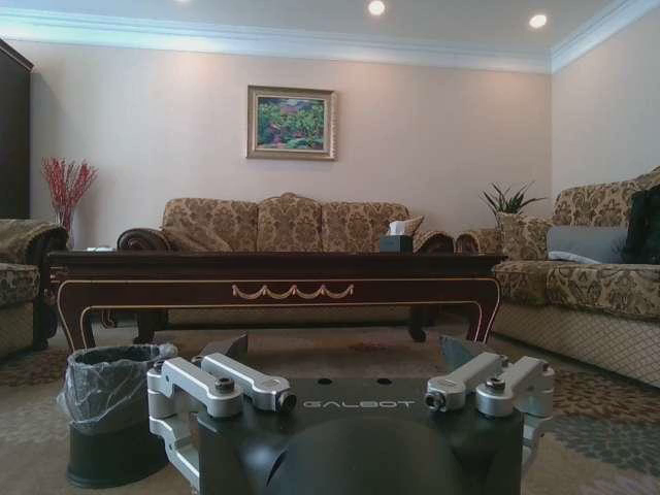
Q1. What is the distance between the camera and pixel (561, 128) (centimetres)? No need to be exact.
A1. Approx. 384 cm

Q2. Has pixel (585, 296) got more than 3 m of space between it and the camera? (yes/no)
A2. No

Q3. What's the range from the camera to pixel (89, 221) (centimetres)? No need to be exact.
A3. Approx. 340 cm

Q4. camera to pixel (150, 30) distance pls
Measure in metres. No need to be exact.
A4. Approx. 3.48 m

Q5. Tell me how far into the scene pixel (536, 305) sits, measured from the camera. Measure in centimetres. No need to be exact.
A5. Approx. 199 cm

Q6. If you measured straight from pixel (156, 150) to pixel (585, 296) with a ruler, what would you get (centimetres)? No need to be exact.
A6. Approx. 330 cm

